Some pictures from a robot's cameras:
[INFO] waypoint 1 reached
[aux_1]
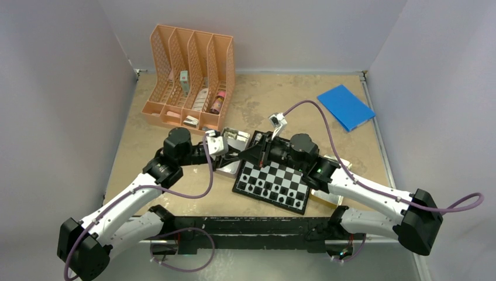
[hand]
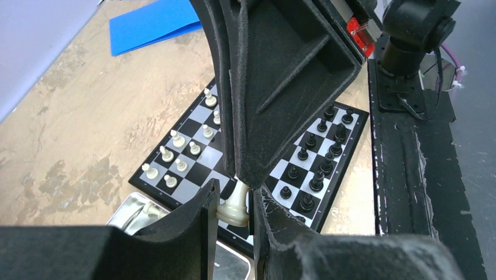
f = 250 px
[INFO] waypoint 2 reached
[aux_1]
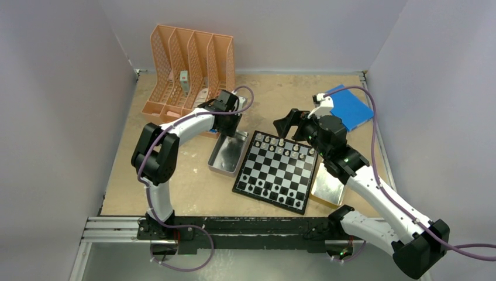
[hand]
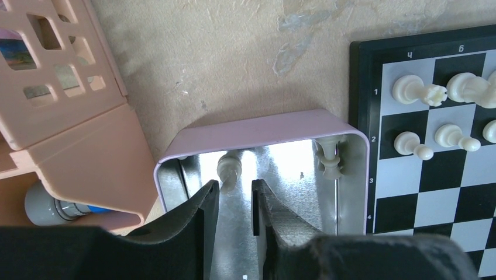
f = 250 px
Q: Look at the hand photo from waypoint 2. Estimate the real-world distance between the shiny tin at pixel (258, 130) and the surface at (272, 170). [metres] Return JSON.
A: {"estimate_m": 0.049}
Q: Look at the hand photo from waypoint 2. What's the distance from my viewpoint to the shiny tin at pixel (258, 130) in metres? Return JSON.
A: {"estimate_m": 0.146}
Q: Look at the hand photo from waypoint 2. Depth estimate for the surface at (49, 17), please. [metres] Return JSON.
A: {"estimate_m": 0.111}
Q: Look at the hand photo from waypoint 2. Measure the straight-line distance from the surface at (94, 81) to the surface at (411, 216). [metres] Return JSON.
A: {"estimate_m": 0.233}
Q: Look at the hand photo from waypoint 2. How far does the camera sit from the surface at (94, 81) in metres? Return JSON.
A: {"estimate_m": 0.135}
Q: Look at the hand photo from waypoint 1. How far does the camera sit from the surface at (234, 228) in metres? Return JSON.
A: {"estimate_m": 0.332}
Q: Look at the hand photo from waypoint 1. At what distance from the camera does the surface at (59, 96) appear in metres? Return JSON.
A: {"estimate_m": 0.526}
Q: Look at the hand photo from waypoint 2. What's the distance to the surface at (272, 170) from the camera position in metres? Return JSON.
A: {"estimate_m": 0.185}
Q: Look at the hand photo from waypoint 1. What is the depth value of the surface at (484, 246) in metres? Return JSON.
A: {"estimate_m": 0.299}
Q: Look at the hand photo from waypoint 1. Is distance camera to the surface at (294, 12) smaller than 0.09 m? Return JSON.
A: {"estimate": false}
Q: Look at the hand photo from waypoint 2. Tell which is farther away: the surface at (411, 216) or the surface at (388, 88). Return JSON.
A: {"estimate": "surface at (411, 216)"}
